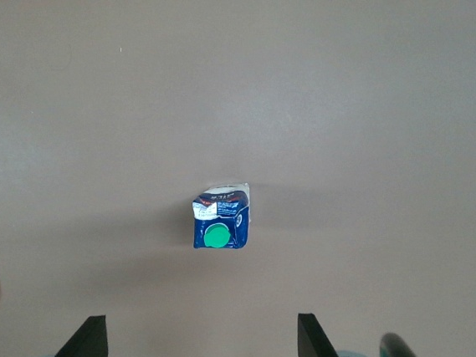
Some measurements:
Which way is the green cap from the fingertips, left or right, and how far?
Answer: 0.5 cm to the right
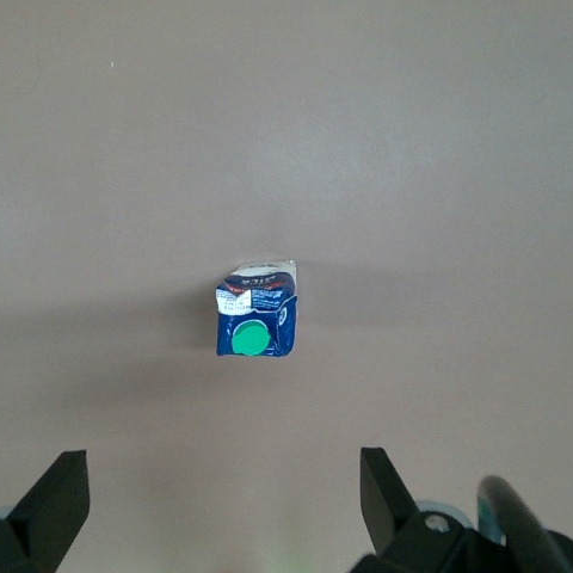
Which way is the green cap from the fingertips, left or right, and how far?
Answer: 0.9 cm to the right
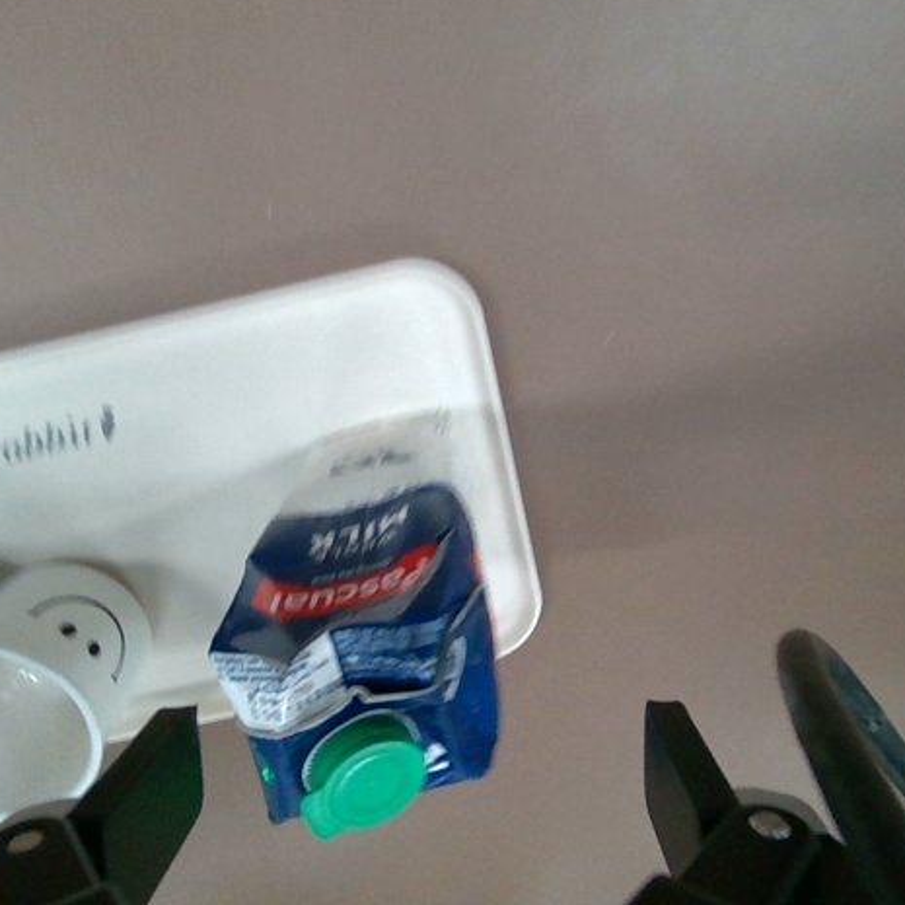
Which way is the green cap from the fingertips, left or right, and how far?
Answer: 1.7 cm to the left
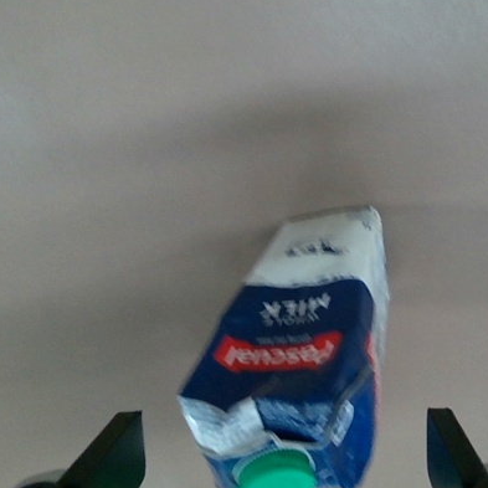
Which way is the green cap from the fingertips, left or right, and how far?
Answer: 0.5 cm to the left
